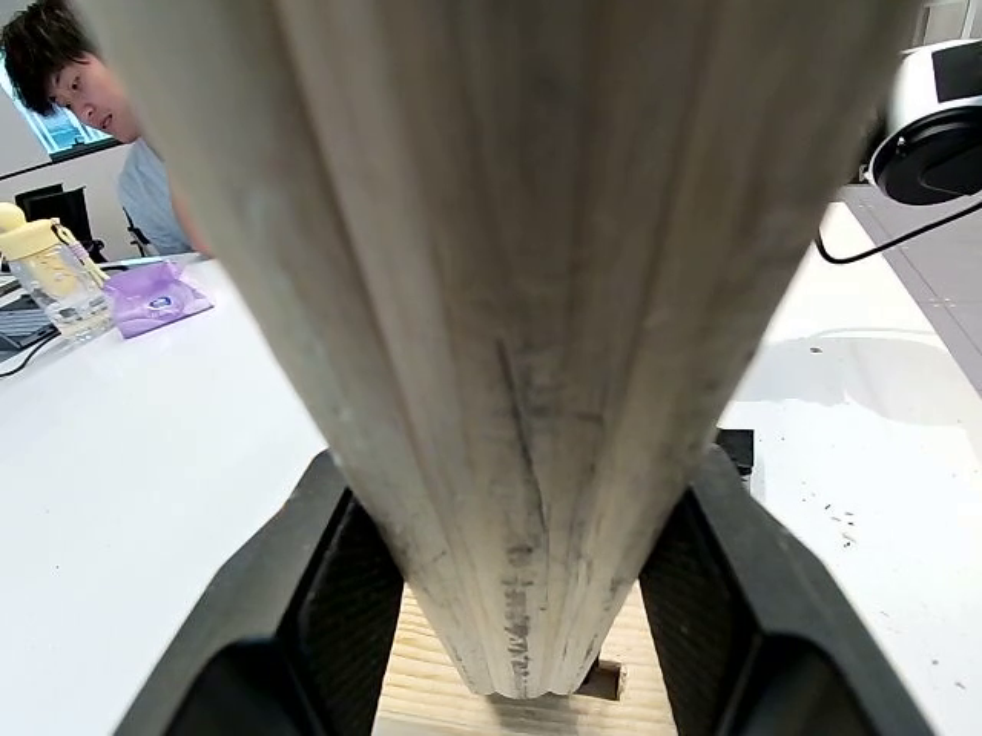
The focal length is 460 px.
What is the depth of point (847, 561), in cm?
21.8
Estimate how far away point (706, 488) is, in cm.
6.5
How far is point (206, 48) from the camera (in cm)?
3.1
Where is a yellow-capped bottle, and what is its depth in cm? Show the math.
Pixel: (54, 269)
Edge pixels: (26, 289), (80, 245)
Apparent size = sqrt((80 - 26)^2 + (289 - 245)^2) = 70 px
Actual size: about 8.6 cm
Depth = focal length * actual size / apparent size = 460 * 8.6 / 70 = 56.5 cm
